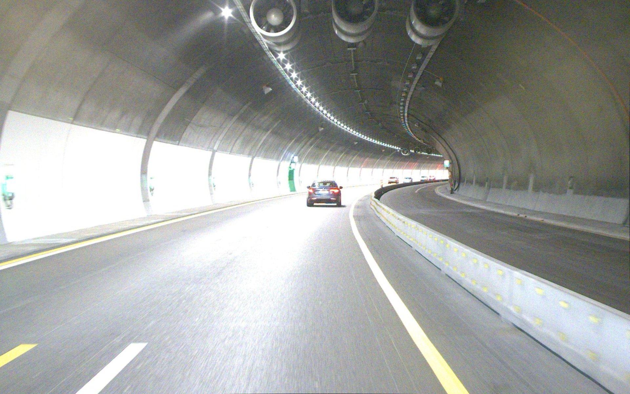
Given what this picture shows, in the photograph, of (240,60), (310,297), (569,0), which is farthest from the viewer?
(240,60)

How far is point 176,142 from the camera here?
48699 mm

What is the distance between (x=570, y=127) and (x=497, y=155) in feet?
90.4

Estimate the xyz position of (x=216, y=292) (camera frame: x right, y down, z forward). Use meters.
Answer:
(-1.27, 1.30, 14.76)

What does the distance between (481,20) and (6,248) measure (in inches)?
911

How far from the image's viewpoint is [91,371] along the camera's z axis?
28.8 ft

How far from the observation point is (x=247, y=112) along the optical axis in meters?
64.6

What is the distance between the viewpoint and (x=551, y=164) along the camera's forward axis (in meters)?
51.0

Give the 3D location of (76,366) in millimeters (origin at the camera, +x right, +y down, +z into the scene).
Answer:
(-1901, 1384, 9031)

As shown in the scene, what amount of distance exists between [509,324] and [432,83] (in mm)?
58877

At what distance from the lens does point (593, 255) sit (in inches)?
876

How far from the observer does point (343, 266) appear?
19134mm

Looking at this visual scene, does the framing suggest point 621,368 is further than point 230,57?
No

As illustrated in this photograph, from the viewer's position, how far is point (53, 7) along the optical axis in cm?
2328

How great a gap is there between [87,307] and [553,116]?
36.7m

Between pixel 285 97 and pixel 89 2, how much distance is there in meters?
46.7

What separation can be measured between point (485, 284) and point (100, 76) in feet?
62.3

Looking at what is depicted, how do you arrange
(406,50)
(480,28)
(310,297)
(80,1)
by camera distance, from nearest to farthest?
(310,297), (80,1), (480,28), (406,50)

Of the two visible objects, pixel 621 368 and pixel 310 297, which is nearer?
pixel 621 368

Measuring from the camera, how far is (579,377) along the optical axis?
8623mm

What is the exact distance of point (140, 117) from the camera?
39.2 meters

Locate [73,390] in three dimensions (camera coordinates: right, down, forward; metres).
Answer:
(-1.72, 1.41, 8.07)

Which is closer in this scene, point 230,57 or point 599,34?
point 599,34
